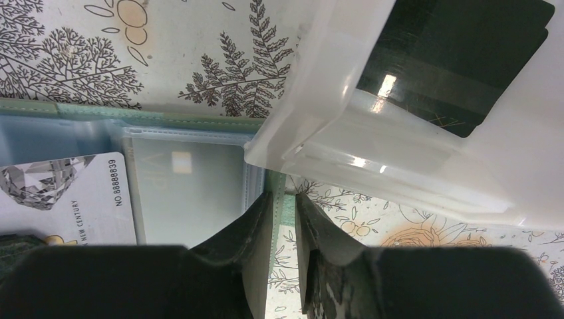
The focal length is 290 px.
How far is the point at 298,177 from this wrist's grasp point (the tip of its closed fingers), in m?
0.013

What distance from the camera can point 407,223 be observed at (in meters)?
0.174

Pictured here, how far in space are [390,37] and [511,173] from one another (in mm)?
105

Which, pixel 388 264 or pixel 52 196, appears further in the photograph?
pixel 52 196

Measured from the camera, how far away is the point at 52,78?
0.390 ft

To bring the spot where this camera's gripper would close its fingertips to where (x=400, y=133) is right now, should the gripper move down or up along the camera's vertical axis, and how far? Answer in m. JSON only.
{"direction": "up", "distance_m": 0.032}

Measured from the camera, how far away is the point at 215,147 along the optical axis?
0.421 ft

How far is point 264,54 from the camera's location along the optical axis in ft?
0.396

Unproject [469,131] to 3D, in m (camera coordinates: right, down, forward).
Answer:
(0.091, -0.015, 0.140)

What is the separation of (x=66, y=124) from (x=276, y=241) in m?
0.119

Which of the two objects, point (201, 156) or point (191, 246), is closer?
point (201, 156)

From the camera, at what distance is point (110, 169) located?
4.89 inches

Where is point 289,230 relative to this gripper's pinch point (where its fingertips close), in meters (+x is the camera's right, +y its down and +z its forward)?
(0.004, 0.021, 0.020)

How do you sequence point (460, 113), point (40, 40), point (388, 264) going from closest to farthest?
point (388, 264)
point (40, 40)
point (460, 113)

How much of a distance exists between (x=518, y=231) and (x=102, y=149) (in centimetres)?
24.5

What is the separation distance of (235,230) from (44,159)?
99 millimetres

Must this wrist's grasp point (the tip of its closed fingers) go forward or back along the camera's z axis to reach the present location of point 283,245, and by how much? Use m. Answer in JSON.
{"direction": "forward", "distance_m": 0.025}

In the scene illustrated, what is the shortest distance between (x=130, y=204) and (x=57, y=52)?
0.070m

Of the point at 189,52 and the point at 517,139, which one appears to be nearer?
the point at 189,52

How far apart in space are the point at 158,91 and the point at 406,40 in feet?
0.352

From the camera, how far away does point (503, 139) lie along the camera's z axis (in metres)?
0.147

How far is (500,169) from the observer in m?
0.153

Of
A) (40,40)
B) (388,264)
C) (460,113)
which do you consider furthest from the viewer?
(460,113)

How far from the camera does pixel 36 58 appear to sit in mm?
114

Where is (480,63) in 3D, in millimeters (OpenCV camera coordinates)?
(85, -43, 124)

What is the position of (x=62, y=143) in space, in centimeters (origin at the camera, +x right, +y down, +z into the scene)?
(-9.7, -0.8, 12.4)

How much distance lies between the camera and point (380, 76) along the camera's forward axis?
0.124m
